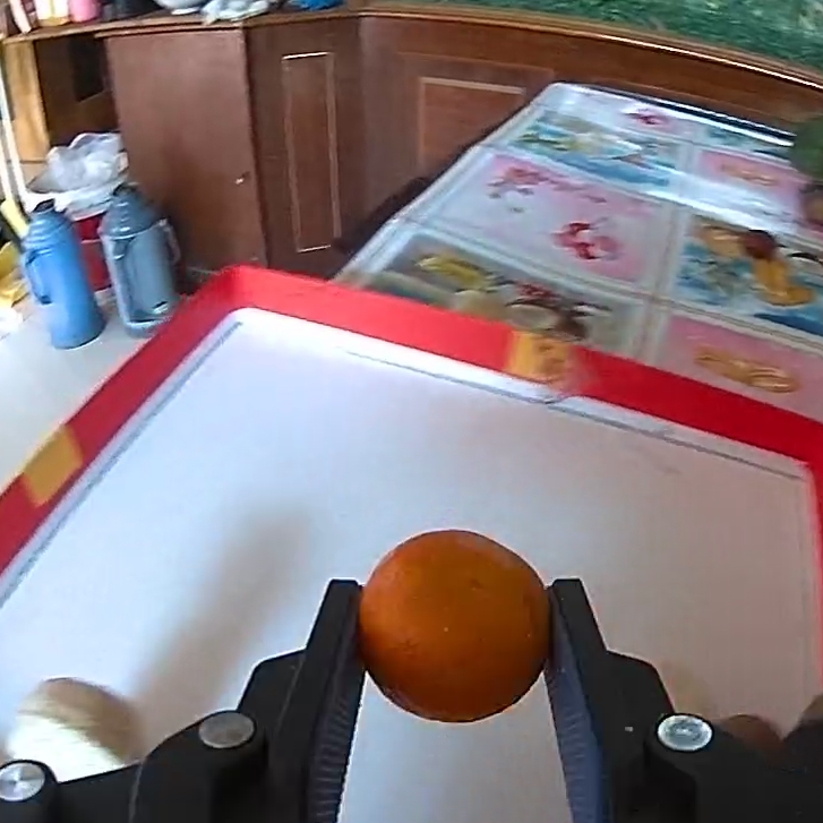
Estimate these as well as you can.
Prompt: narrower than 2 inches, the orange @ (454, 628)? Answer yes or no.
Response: yes

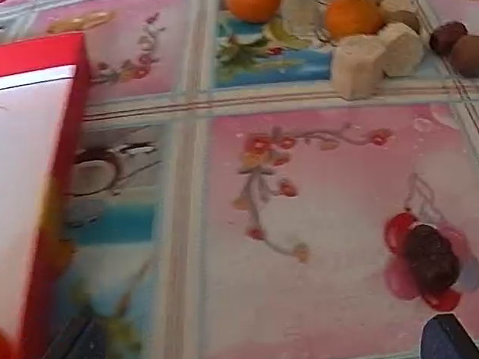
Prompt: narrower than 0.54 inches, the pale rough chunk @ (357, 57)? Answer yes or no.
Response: no

